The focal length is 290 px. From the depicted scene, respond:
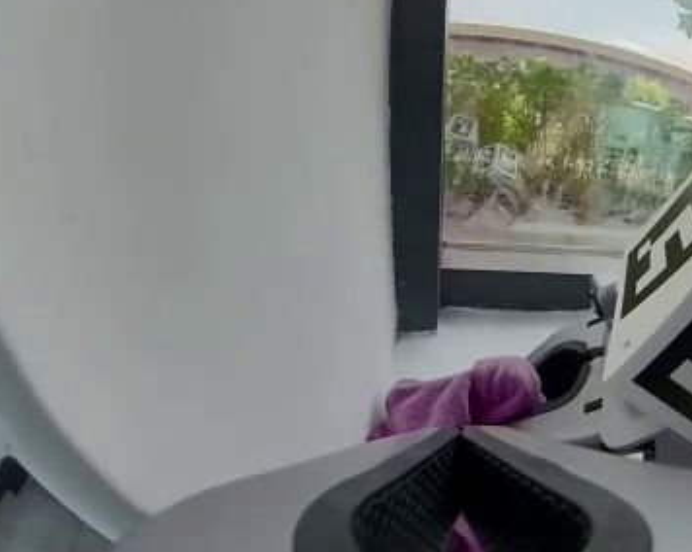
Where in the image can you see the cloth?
(463, 399)

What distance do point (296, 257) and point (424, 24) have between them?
21.1cm

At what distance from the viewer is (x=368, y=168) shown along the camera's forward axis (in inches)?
7.38

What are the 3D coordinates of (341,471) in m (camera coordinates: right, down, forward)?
(-0.005, 0.054, 0.076)

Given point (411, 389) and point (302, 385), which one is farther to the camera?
point (411, 389)

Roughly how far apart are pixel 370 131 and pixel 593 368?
196mm

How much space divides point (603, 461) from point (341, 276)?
0.442ft

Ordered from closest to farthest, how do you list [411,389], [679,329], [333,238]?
[679,329] → [333,238] → [411,389]

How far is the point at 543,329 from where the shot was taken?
266 millimetres

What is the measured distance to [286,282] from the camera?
10.8 cm

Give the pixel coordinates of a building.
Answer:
[589, 45]

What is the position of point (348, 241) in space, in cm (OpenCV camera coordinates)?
(0.1, -1.9, 16.4)

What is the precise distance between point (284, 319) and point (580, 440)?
132 mm

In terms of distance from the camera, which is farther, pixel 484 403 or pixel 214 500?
pixel 484 403

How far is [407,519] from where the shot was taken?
0.069m

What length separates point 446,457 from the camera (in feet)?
0.276

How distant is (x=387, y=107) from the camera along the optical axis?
0.709 feet

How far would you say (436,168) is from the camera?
0.227 meters

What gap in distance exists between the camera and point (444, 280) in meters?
0.318
